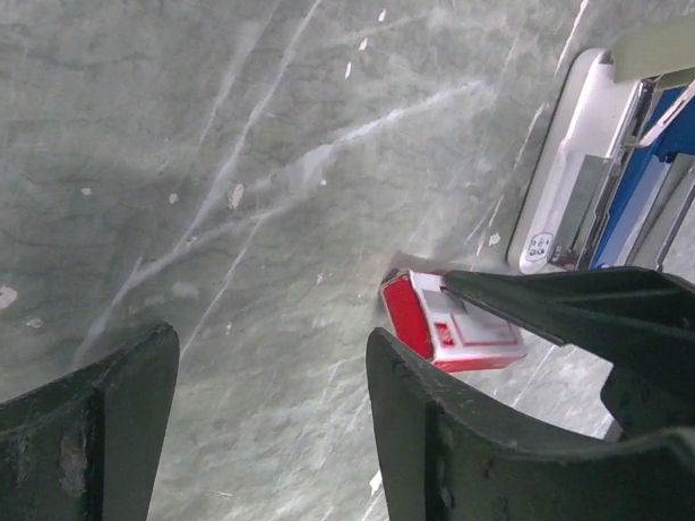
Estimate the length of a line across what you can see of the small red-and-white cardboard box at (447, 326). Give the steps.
True size ≈ 6.2 cm
Endpoints: (384, 284), (505, 366)
Size in the image = √((505 − 384)² + (366 − 284)²) = 146 px
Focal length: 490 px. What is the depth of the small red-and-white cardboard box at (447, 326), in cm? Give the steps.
Distance from the camera = focal length × true size ÷ size in the image = 490 × 6.2 ÷ 146 = 20.8 cm
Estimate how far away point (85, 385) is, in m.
0.09
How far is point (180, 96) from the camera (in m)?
0.13
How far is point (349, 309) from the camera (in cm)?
19.6
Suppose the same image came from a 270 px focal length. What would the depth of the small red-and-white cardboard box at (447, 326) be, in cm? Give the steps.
Distance from the camera = focal length × true size ÷ size in the image = 270 × 6.2 ÷ 146 = 11.5 cm
